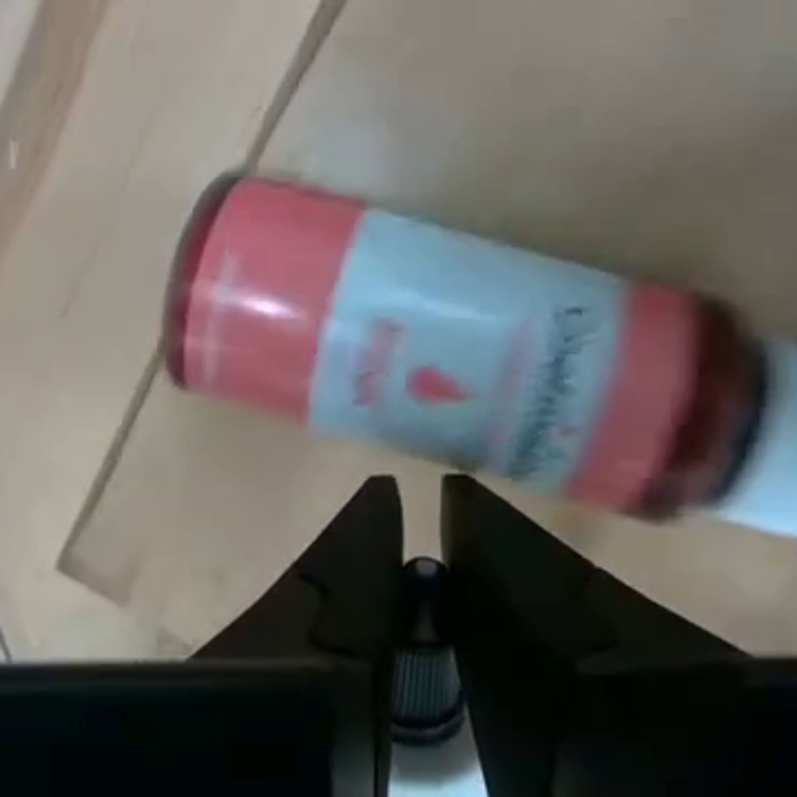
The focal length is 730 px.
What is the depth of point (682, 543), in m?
0.131
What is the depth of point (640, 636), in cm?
6.2
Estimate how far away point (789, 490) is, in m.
0.098
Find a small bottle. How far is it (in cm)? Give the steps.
Pixel: (543, 373)
Endpoints: (553, 493), (613, 275)
Size in the image = sqrt((613 - 553)^2 + (493 - 275)^2) = 226 px
Real size: about 3.2 cm
Depth = focal length * real size / size in the image = 730 * 3.2 / 226 = 10.3 cm
